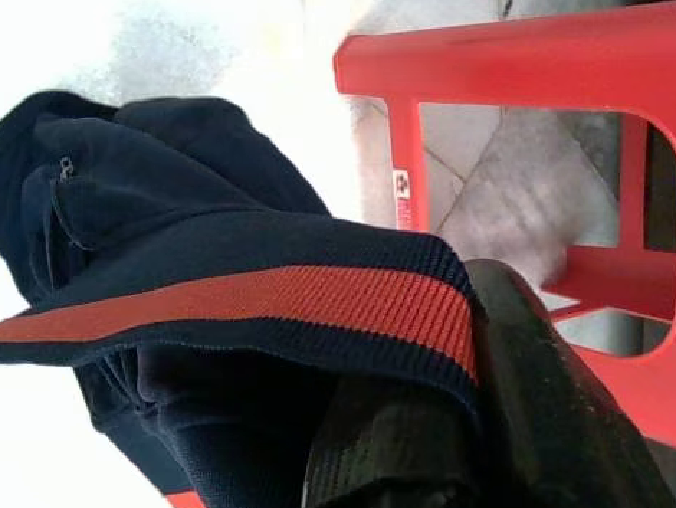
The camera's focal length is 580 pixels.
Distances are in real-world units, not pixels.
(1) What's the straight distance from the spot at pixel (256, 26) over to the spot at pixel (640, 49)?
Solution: Looks like 386 mm.
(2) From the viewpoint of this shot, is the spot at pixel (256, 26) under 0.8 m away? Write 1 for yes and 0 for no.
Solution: 1
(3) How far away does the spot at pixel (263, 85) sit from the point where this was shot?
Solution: I'd estimate 611 mm.
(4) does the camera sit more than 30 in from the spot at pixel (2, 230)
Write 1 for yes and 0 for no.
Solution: 0
